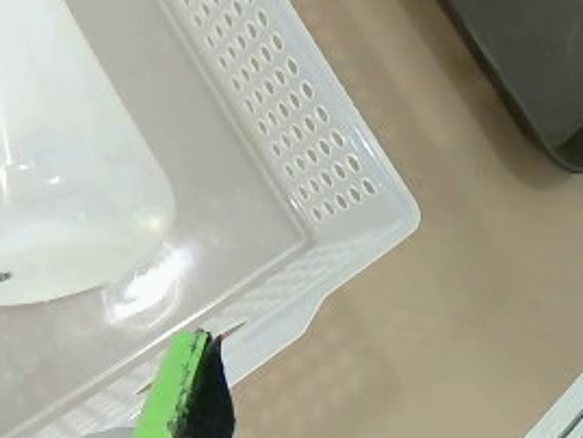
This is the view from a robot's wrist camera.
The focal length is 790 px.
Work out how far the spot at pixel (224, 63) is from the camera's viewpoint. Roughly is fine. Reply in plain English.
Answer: In camera coordinates, the spot at pixel (224, 63) has a depth of 36 centimetres.
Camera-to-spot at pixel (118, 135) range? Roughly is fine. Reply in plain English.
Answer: The spot at pixel (118, 135) lies at roughly 27 centimetres from the camera.
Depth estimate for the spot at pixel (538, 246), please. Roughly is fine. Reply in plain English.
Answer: The camera's distance to the spot at pixel (538, 246) comes out to 43 centimetres.
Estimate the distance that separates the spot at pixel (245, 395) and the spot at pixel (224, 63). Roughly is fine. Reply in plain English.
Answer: The spot at pixel (224, 63) lies at a distance from the spot at pixel (245, 395) of about 15 centimetres.
